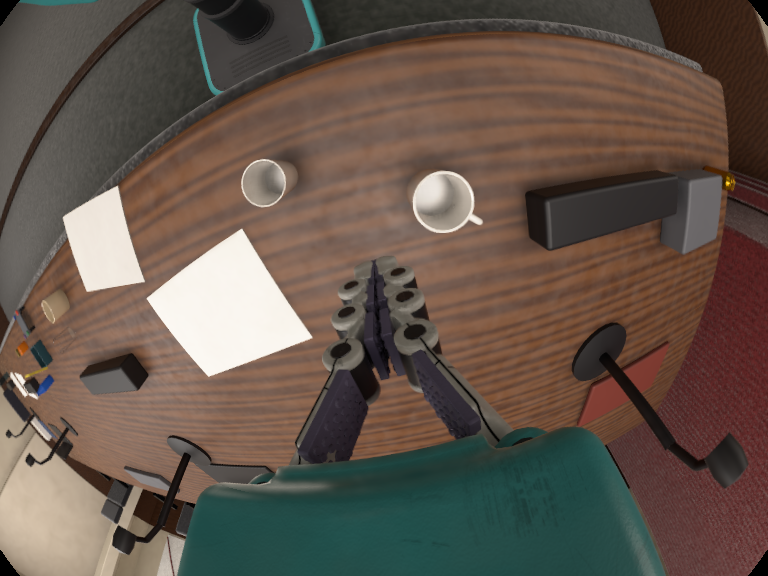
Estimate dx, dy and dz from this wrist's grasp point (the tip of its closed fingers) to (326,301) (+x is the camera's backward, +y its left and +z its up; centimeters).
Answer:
(-39.8, 11.2, -2.6)

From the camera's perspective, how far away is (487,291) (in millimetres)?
553

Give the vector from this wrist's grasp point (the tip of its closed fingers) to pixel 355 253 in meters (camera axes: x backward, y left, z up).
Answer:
(-0.355, 0.050, 0.063)

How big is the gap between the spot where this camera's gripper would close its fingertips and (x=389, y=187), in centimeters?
34.7

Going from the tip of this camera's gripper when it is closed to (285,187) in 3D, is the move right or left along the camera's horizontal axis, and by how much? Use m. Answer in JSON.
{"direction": "left", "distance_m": 0.137}

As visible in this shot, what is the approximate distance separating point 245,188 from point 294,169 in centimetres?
9.2

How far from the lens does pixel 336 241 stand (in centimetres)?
49.3

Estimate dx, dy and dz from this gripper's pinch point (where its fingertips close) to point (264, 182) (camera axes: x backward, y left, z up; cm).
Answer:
(-27.3, 20.1, 18.0)

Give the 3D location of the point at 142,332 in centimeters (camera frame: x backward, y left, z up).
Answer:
(-57.3, 67.8, -12.5)

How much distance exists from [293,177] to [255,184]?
63 mm

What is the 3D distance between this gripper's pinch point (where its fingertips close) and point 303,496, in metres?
0.118

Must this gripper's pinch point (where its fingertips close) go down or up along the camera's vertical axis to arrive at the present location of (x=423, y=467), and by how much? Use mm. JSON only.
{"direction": "down", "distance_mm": 30}

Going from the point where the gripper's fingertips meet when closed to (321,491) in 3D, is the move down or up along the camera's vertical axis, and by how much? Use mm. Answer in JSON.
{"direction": "down", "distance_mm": 34}

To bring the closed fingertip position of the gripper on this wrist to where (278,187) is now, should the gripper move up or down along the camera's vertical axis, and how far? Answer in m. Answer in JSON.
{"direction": "up", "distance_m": 0.172}

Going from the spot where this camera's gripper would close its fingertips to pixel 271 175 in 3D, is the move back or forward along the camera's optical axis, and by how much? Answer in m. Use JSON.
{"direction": "forward", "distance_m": 0.273}

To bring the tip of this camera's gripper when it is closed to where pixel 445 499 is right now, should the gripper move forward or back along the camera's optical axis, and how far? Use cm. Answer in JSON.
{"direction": "back", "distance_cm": 11.8}

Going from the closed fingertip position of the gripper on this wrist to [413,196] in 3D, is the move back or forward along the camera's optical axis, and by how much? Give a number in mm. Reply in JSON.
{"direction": "forward", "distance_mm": 220}

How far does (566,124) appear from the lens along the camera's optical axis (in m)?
0.393

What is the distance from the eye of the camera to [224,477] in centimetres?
94.5

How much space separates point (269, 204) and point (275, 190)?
0.082 m
